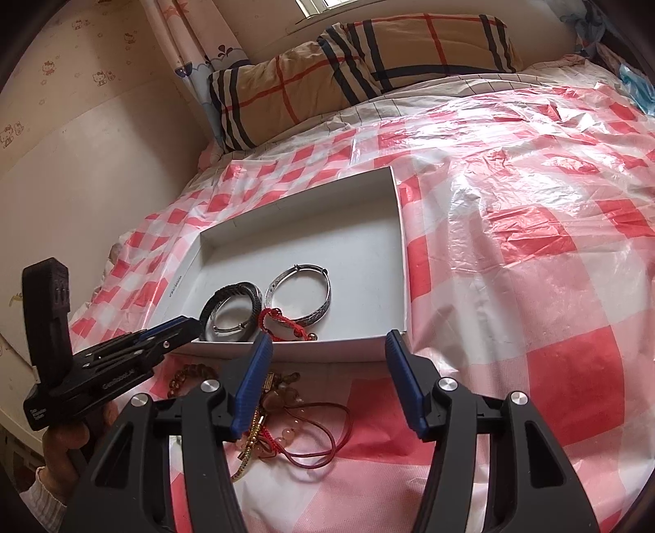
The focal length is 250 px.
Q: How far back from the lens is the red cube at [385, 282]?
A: no red cube visible
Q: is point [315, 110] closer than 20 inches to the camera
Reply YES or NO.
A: NO
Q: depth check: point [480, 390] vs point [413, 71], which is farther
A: point [413, 71]
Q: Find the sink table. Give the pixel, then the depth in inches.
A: not in view
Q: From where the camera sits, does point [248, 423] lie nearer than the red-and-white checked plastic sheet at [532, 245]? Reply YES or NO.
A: YES
